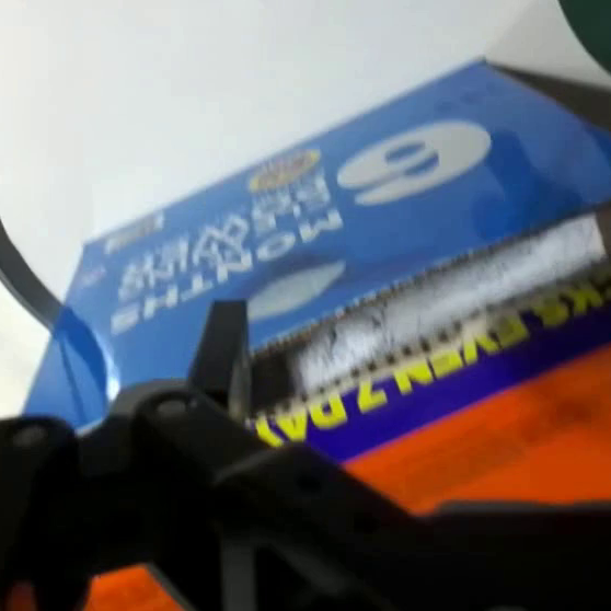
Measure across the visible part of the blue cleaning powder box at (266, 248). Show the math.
Physical span ≈ 27.8 cm
Edges: (51, 338), (580, 119)
Apparent span = √((580 − 51)² + (338 − 119)²) = 573 px
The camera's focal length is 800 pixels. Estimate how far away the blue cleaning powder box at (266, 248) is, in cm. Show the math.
Distance = focal length × physical span ÷ apparent span = 800 × 27.8 ÷ 573 = 38.8 cm
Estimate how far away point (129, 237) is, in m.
0.491
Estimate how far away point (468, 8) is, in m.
0.500
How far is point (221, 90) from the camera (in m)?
0.502
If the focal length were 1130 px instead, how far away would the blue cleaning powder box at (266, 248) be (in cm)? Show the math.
Distance = focal length × physical span ÷ apparent span = 1130 × 27.8 ÷ 573 = 54.8 cm
